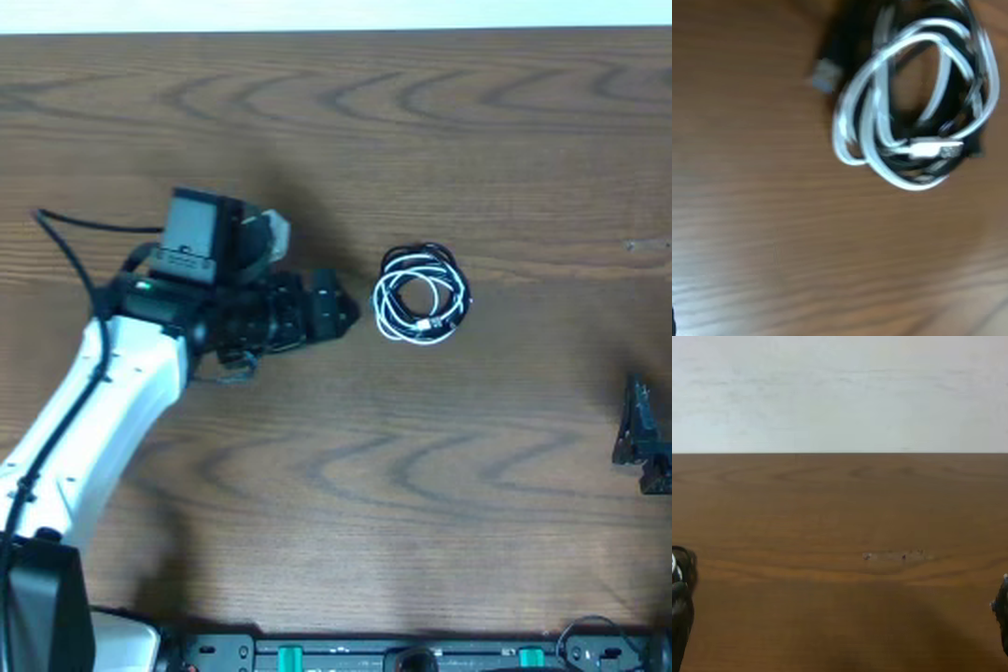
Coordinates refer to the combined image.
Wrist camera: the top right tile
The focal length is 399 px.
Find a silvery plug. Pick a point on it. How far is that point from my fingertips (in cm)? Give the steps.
Where the fingertips would meet: at (850, 322), depth ≈ 9.5 cm
Silvery plug: at (825, 77), depth ≈ 19.6 cm
Forward = object depth - fingertip depth = 19.6 - 9.5 = 10.1 cm
Right of the fingertips ≈ -1.4 cm
Down from the fingertips ≈ -8.6 cm
Straight-line distance = √(forward² + right² + down²) = √(10.1² + (-1.4)² + (-8.6)²) = 13.3 cm
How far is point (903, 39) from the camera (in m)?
0.182
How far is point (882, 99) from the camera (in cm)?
18.6
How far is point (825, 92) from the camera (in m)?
0.202
